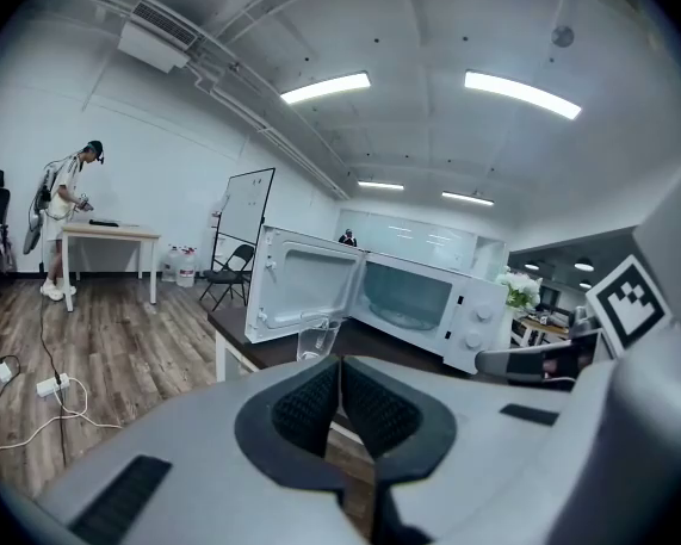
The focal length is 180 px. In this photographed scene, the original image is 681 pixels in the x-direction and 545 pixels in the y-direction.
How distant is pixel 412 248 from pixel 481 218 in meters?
2.187

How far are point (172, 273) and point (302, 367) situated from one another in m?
3.173

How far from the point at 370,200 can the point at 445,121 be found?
3.334 m

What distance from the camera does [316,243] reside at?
0.415 metres

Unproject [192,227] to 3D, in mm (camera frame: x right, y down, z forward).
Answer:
(-2375, -716, 2361)

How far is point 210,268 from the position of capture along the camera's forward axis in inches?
108.30

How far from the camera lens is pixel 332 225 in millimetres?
5843

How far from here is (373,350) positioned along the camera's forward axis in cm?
46.1

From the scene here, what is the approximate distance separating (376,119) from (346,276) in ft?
13.294

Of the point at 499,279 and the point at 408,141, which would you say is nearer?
the point at 499,279

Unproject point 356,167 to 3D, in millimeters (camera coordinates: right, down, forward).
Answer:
(484, -3230, 5045)

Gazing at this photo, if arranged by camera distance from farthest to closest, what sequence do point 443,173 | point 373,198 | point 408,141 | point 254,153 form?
point 373,198, point 443,173, point 408,141, point 254,153

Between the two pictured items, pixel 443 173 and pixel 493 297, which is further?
pixel 443 173

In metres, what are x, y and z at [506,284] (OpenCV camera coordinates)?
(0.555, 0.044, 0.481)

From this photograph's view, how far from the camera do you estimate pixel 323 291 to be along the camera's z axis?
1.650ft

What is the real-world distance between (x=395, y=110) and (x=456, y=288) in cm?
382.7

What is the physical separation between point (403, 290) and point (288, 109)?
3.907 m

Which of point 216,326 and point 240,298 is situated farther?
point 240,298

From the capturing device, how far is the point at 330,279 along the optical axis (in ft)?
1.687

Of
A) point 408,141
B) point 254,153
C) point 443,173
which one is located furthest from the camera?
point 443,173

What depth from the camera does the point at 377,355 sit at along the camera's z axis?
43.6 centimetres

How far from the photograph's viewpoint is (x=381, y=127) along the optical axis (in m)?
3.170

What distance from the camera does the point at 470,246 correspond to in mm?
4349
